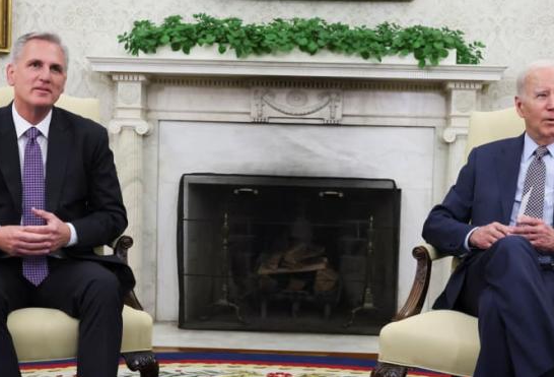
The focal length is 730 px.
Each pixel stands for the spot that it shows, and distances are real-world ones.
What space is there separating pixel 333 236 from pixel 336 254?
125 millimetres

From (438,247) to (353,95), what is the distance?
2.16 metres

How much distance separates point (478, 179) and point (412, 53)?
73.9 inches

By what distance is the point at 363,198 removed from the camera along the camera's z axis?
15.9 ft

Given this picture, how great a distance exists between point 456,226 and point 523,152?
43 cm

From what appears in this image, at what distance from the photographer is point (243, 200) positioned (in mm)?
4929

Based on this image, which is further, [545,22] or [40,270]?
[545,22]

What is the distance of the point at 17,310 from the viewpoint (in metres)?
2.60

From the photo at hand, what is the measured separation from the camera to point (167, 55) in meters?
4.72

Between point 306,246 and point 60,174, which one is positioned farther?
point 306,246

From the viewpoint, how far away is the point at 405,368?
2.51 m

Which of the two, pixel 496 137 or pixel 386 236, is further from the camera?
pixel 386 236

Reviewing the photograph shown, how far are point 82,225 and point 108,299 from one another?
0.38m

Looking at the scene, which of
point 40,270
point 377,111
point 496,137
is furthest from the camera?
point 377,111

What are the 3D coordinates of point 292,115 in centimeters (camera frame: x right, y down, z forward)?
(11, -48, 484)

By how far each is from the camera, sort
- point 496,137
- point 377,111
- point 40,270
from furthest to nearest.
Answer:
point 377,111 > point 496,137 > point 40,270

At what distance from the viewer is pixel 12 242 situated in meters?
2.58

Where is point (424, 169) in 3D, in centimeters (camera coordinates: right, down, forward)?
(98, -13, 482)

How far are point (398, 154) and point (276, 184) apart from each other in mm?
833

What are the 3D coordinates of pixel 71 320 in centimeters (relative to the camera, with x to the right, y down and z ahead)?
(-70, 45, 252)

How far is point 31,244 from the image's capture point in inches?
102

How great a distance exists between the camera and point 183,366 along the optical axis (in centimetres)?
388

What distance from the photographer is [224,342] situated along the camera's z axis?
4.48 meters
